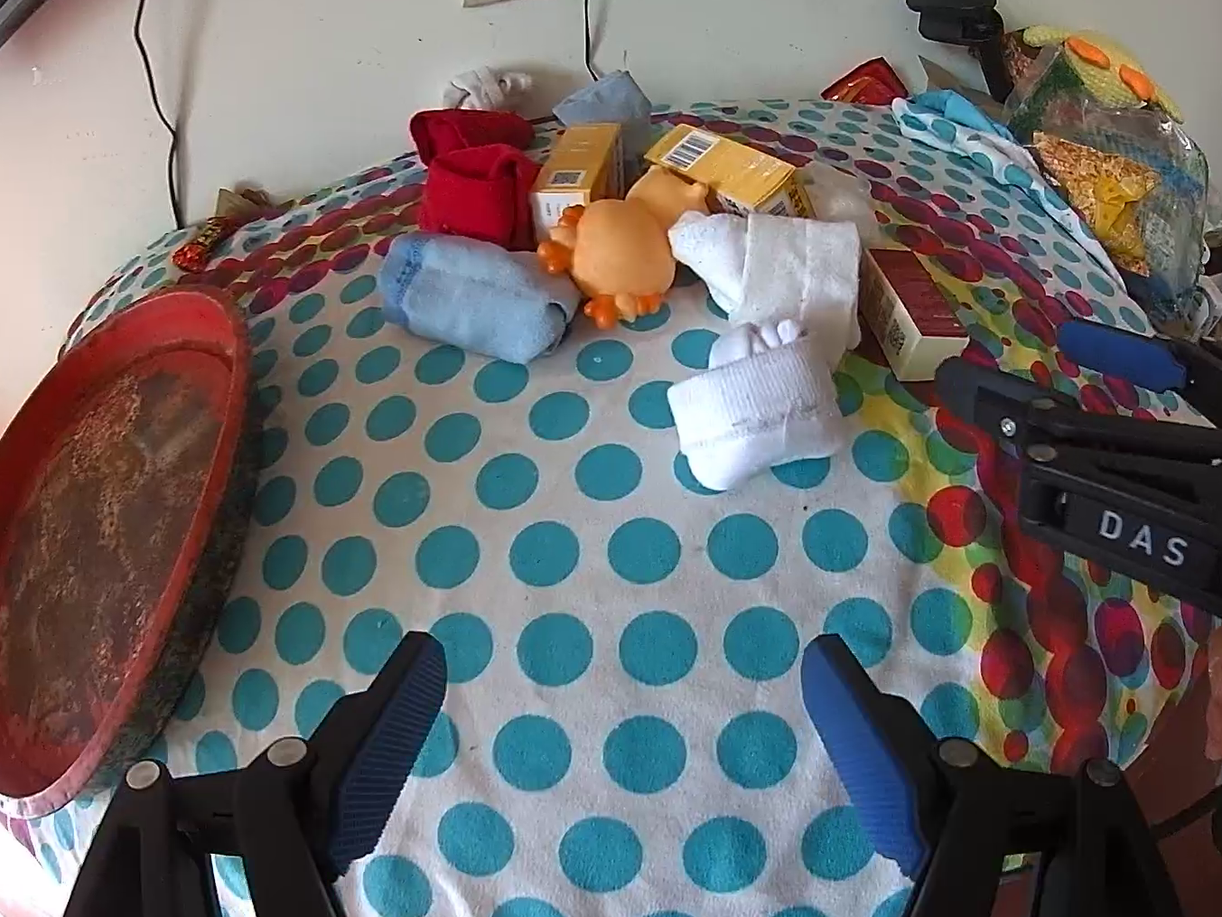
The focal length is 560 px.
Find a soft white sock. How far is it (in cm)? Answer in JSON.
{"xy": [763, 408], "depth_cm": 17.0}
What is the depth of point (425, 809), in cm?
14.7
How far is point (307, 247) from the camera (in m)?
0.316
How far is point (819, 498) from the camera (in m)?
0.195
